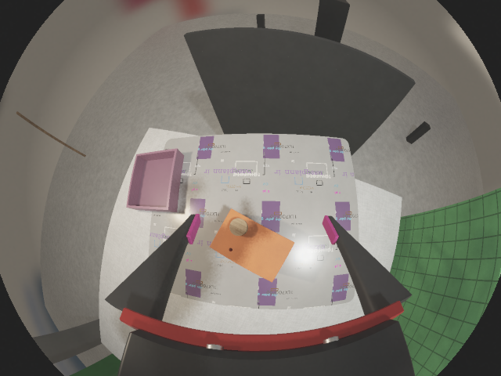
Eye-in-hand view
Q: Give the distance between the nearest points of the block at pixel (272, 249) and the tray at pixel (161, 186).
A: 12.0 centimetres
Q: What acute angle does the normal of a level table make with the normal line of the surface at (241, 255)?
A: 0°
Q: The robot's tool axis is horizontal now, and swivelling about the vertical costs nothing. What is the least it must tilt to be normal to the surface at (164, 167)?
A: 90°
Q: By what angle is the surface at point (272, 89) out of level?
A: 90°
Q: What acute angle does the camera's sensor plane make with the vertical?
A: 74°
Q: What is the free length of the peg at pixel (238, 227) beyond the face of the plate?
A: 1.3 centimetres
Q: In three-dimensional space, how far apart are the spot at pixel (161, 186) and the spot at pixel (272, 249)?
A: 28.3 centimetres
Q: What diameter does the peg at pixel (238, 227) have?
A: 2.5 centimetres
